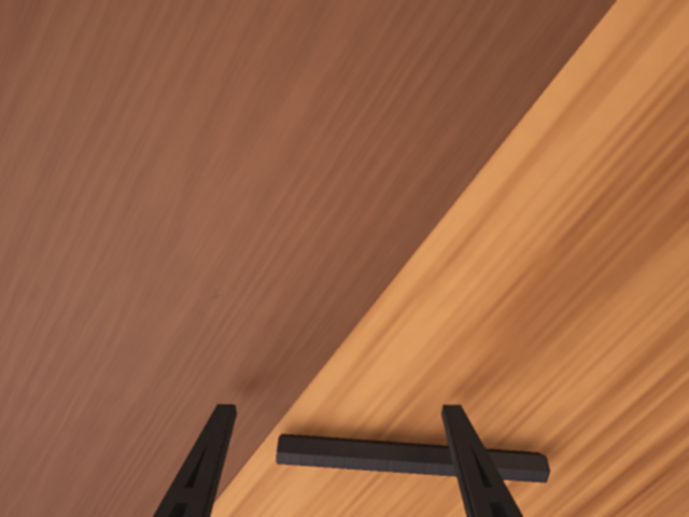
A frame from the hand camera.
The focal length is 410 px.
Prompt: Tell me the distance between the surface at (434, 58) and the surface at (584, 363). Measure in cm.
Response: around 9.5 centimetres

Prompt: Estimate depth: the surface at (584, 363). Measure in cm.
Response: around 12.1 centimetres

Prompt: Please tell me the depth of the surface at (222, 169) as seen from the camera. Measure in cm.
Response: around 10.3 centimetres

